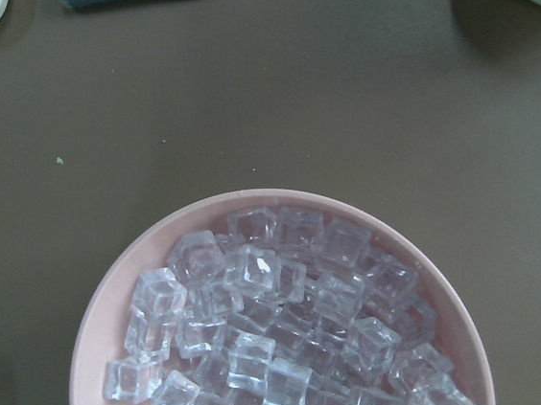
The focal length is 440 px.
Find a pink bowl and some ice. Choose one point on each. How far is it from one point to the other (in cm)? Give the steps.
Pink bowl: pixel (99, 341), depth ≈ 23.6 cm
Ice: pixel (131, 381), depth ≈ 23.9 cm
Difference in the image plane ≈ 2.8 cm
Depth difference = 23.9 - 23.6 = 0.3 cm
Total distance = √(difference in the image plane² + depth difference²) = √(2.8² + 0.3²) = 2.8 cm
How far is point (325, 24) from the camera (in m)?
0.311
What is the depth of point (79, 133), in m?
0.337
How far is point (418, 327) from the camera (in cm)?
23.2
